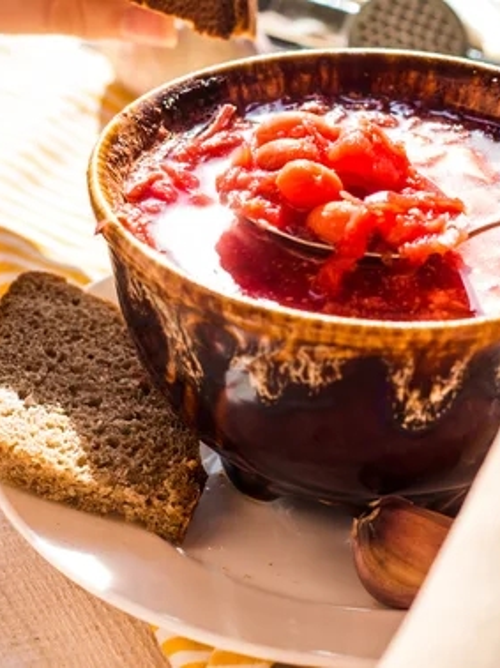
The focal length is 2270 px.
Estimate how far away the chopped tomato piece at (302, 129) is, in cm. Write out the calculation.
Edges: (253, 134), (341, 129)
True size ≈ 2.4 cm
Size in the image = √((341 − 253)² + (134 − 129)²) = 88 px
Depth = focal length × true size / size in the image = 2270 × 2.4 / 88 = 61.9 cm
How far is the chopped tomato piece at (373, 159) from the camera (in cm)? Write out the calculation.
Edges: (327, 161), (408, 162)
True size ≈ 2.2 cm
Size in the image = √((408 − 327)² + (162 − 161)²) = 81 px
Depth = focal length × true size / size in the image = 2270 × 2.2 / 81 = 61.7 cm
